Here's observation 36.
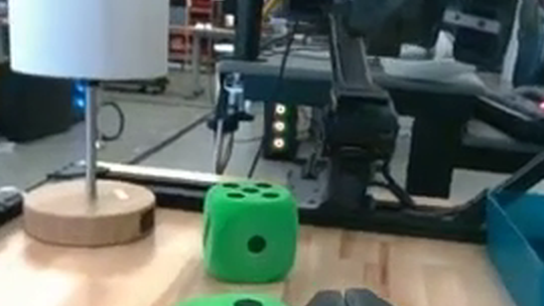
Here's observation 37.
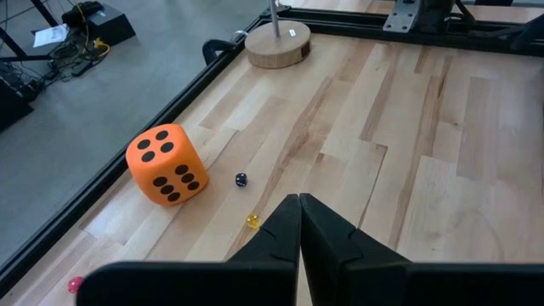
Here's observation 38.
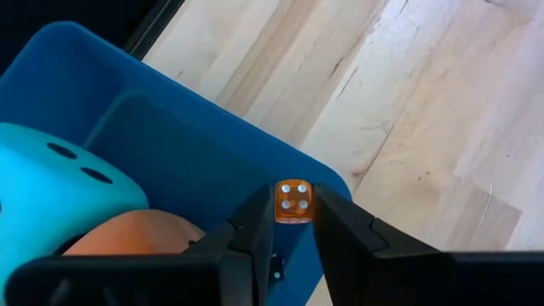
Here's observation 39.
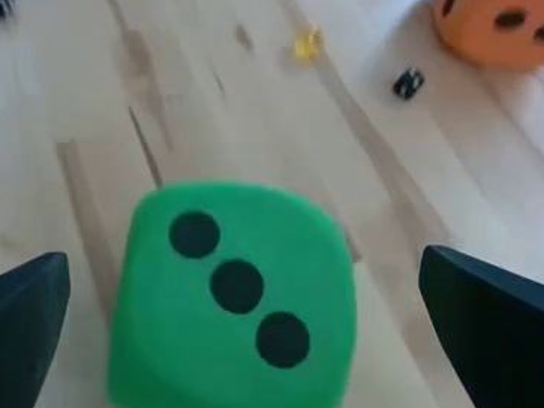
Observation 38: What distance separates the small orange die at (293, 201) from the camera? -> It's 4.0 inches away.
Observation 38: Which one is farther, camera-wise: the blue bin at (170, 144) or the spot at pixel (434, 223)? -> The blue bin at (170, 144), I'd say.
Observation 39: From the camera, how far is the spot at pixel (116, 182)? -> Estimated at 9.6 inches.
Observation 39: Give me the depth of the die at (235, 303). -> That's 6.1 inches.
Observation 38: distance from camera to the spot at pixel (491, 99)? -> Roughly 7.0 inches from the viewpoint.
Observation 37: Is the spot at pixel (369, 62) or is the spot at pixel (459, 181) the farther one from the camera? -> The spot at pixel (369, 62) sits farther back.
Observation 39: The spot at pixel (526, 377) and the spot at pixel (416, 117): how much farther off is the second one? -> Around 8.9 inches deeper.
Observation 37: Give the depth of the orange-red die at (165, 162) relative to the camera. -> It's roughly 13.0 inches from the lens.
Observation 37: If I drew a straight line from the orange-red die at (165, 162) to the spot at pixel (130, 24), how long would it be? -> Roughly 123.9 inches in a straight line.
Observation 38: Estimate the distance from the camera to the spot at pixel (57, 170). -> Maybe 4.9 inches.
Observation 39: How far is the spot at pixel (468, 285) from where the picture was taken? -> 3.8 inches from the camera.
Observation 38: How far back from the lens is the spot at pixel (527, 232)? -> Around 6.3 inches.
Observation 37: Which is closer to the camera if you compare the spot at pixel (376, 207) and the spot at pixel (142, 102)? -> Closer: the spot at pixel (376, 207)
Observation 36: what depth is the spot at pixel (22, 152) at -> The spot at pixel (22, 152) sits about 172.3 inches away.
